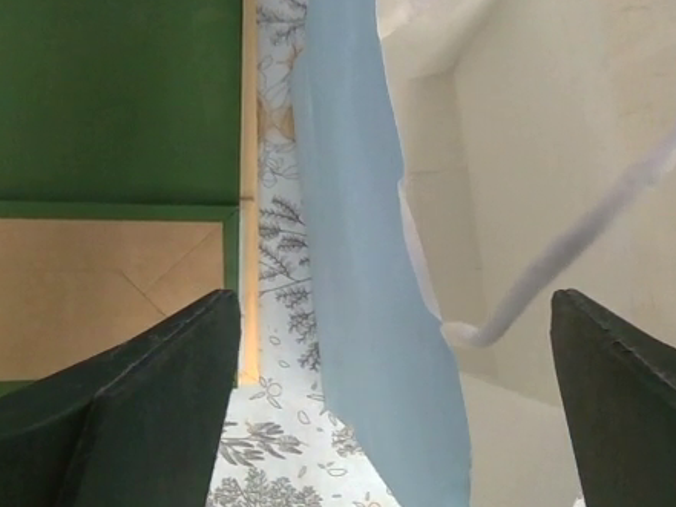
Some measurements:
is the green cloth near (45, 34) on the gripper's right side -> Nope
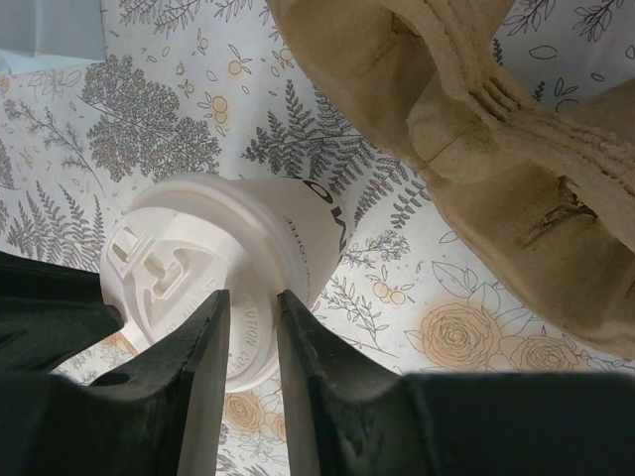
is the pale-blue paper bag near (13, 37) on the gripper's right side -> Nope
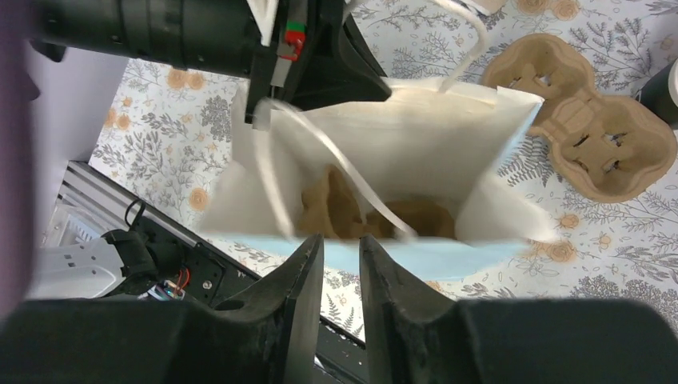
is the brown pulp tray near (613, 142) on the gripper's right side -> Yep
